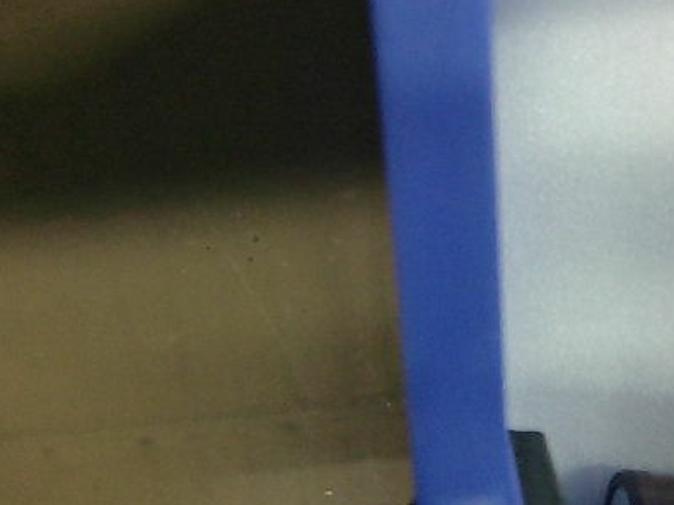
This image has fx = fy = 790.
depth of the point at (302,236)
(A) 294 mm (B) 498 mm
A
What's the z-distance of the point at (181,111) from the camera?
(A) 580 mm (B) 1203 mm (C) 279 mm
C
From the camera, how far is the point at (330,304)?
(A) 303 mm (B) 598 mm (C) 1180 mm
A
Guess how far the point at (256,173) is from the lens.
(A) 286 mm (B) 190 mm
A
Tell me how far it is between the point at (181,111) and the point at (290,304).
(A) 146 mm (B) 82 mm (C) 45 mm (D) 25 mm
B
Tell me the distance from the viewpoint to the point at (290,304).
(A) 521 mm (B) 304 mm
B
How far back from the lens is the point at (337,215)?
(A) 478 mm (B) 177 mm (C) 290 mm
C
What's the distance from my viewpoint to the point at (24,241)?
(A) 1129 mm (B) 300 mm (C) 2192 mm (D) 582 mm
B
